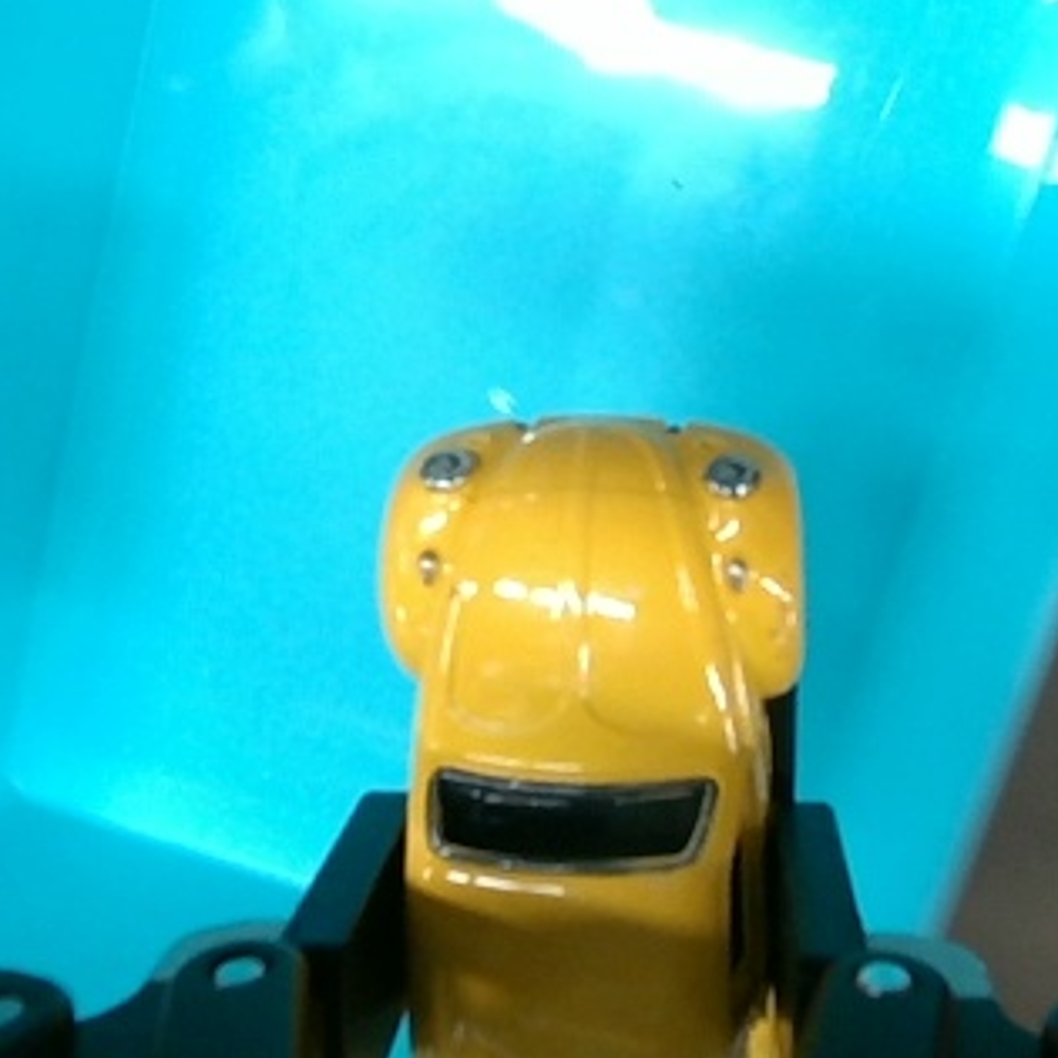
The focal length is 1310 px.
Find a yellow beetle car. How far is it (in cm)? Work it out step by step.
Location: (586, 572)
Opposite edges: (411, 819), (767, 819)
Span in pixels = 767 - 411 = 356 px
True span ≈ 3.8 cm
Depth = focal length · true span / span in pixels = 1310 · 3.8 / 356 = 14.0 cm
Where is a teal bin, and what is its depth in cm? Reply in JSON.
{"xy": [377, 28], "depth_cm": 31.7}
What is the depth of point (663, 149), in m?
0.32
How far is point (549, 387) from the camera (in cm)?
33.1
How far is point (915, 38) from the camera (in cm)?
30.5
